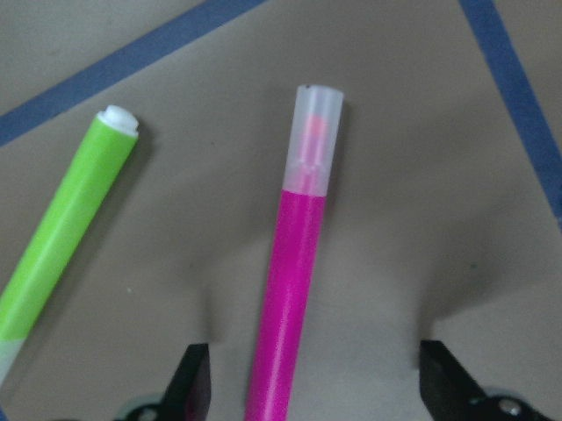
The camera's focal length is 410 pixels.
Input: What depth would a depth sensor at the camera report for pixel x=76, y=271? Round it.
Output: From the viewpoint of this photo, pixel x=76, y=271 is 16 cm away.
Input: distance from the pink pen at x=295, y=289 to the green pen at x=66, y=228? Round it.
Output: The pink pen at x=295, y=289 and the green pen at x=66, y=228 are 8 cm apart.
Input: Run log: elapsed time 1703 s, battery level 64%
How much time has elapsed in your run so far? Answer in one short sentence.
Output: 1703 seconds have elapsed.
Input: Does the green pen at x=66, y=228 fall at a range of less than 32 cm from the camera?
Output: yes
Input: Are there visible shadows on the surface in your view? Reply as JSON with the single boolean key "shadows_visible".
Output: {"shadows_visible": true}
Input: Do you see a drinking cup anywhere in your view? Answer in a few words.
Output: No, there's no cup.
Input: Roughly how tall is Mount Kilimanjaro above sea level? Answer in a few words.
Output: About 5,895 metres
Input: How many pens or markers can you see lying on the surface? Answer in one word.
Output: Two
